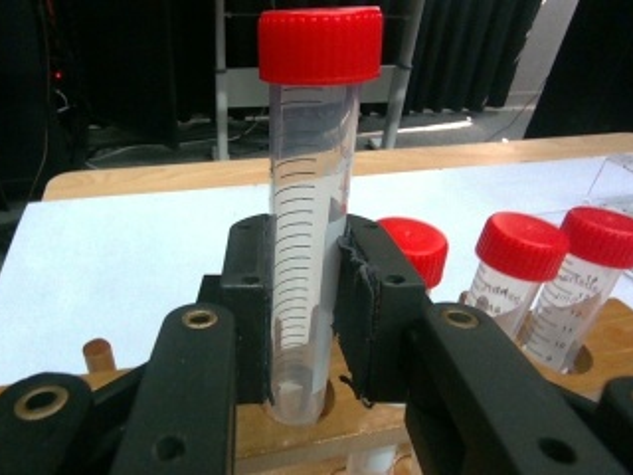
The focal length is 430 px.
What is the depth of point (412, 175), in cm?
43.7
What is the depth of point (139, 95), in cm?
164.8
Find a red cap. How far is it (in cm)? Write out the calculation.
Pixel: (319, 44)
Edges: (260, 48), (381, 44)
Apparent size = √((381 − 260)² + (48 − 44)²) = 121 px
Physical size ≈ 1.9 cm
Distance = focal length × physical size ÷ apparent size = 430 × 1.9 ÷ 121 = 6.8 cm
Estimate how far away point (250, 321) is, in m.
0.07
